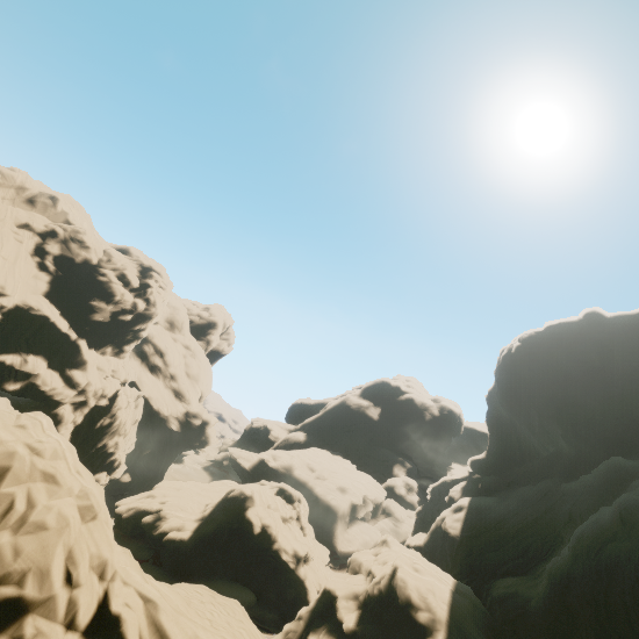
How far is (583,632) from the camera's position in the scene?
26370 mm

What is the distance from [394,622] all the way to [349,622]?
3976 mm

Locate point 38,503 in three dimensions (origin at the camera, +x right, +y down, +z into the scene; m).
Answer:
(-9.53, 6.22, 13.10)

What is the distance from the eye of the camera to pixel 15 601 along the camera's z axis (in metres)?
11.3

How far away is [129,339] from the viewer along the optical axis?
60427 millimetres

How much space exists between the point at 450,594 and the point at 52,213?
70.0m

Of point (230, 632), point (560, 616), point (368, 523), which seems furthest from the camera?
point (368, 523)

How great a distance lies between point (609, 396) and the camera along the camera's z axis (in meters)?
43.4

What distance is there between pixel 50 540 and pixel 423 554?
1899 inches

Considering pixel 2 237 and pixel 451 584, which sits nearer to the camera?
pixel 451 584

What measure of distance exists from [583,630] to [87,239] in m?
71.3

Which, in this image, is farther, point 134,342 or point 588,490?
point 134,342

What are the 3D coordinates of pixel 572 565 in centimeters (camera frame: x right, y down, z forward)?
(1896, 1833, 2843)

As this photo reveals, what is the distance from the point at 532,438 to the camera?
53097 mm

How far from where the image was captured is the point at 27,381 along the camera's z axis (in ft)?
151

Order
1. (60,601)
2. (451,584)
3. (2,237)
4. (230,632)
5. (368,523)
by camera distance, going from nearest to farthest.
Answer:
(60,601) → (230,632) → (451,584) → (2,237) → (368,523)

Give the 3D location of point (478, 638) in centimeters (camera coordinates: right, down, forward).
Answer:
(1250, 2500, 3024)

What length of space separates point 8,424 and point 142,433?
62576 millimetres

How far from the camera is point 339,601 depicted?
34.7m

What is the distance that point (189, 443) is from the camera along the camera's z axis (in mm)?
77869

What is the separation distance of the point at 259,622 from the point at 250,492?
39.7 feet

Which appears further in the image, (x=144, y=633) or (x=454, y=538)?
(x=454, y=538)

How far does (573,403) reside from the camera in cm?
4512
